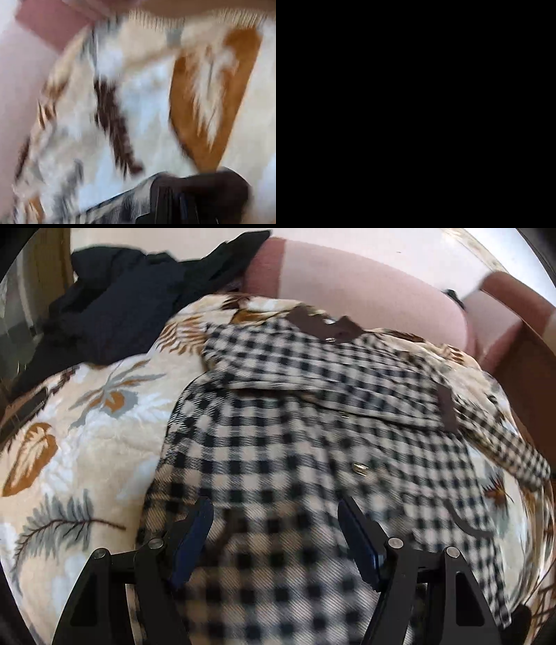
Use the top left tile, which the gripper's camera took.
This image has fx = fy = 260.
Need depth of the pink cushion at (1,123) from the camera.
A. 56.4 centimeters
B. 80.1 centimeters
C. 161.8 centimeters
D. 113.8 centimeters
A.
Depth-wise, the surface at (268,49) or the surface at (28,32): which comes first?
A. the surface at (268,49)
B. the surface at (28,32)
A.
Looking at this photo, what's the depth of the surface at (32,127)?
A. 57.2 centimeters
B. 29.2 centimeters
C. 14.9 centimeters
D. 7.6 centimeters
A.
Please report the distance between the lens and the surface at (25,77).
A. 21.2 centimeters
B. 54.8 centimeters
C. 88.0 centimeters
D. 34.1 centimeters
B.
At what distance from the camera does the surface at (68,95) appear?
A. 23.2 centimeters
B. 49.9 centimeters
B.
